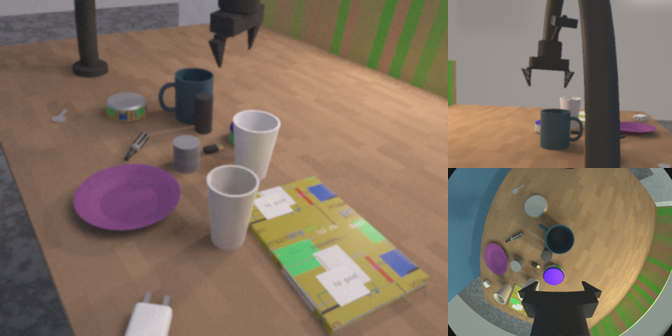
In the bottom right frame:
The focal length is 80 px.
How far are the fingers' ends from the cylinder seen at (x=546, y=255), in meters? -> 0.10
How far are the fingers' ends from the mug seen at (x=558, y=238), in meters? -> 0.17
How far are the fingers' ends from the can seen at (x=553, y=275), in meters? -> 0.13
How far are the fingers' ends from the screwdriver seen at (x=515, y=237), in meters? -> 0.24
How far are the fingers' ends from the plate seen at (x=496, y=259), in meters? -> 0.34
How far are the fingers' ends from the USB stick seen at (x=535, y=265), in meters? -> 0.17
